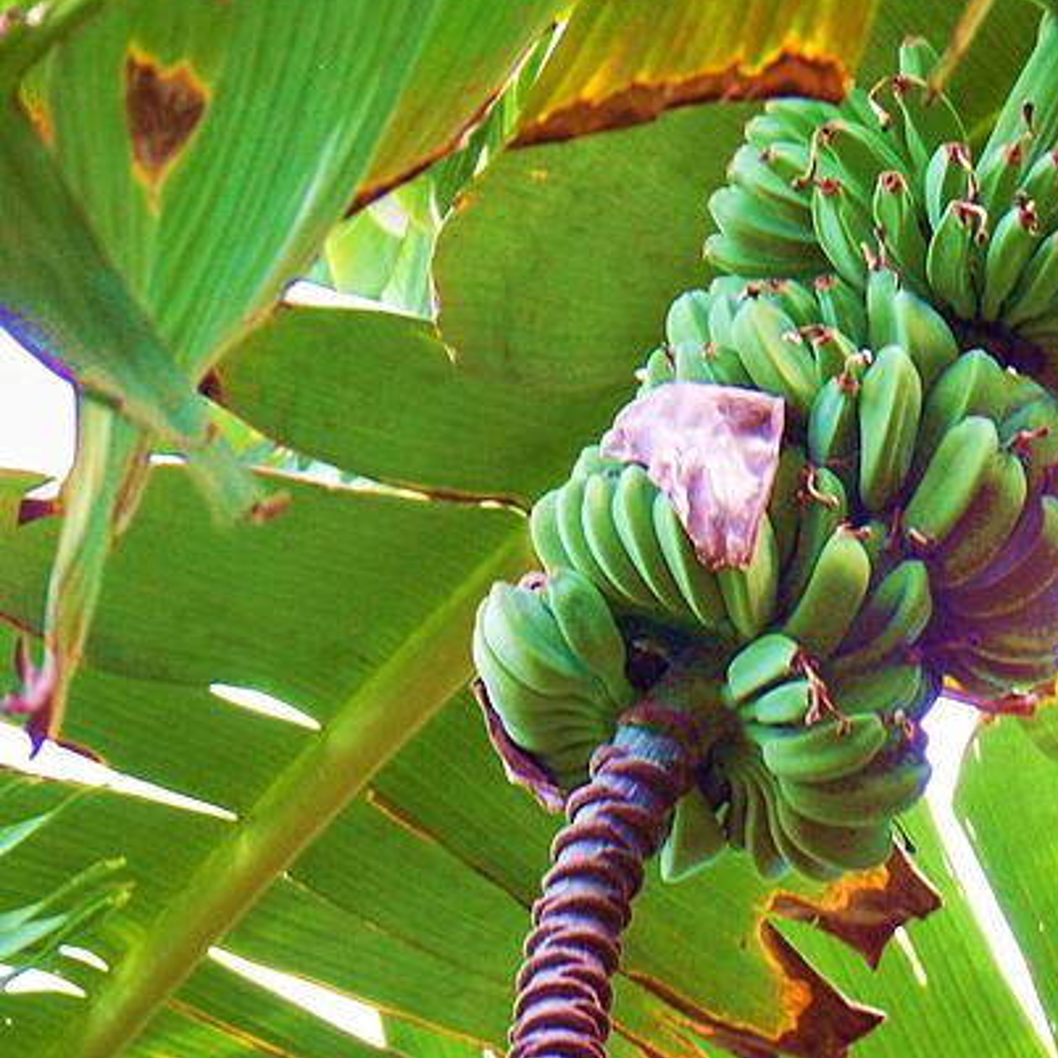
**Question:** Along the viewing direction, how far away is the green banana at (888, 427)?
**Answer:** ~7.0 ft.

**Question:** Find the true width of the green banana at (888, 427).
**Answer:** ~0.1 ft.

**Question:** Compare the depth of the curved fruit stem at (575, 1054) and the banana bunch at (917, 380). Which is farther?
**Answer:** The banana bunch.

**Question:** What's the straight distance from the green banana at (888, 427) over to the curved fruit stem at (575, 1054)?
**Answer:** ~1.6 ft.

